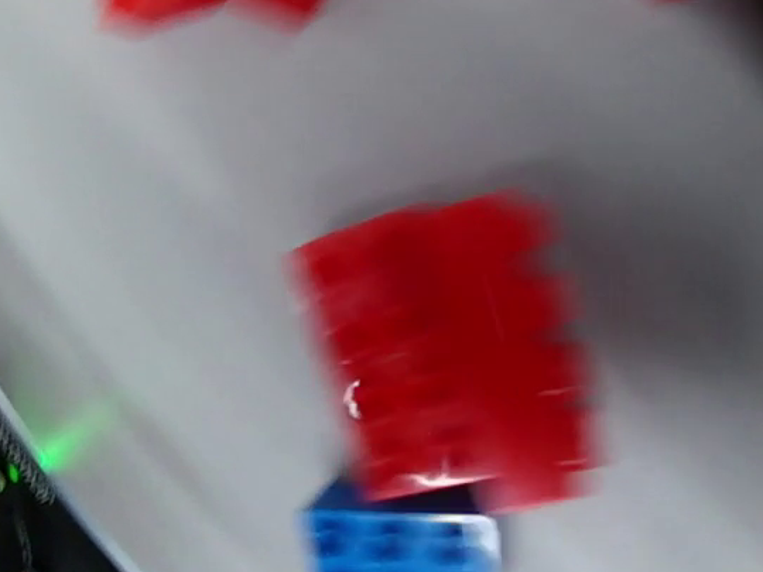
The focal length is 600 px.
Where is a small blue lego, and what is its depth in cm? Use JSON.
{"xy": [418, 554], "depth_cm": 14.1}
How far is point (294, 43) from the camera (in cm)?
13.9
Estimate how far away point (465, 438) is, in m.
0.125
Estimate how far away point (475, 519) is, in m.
0.136
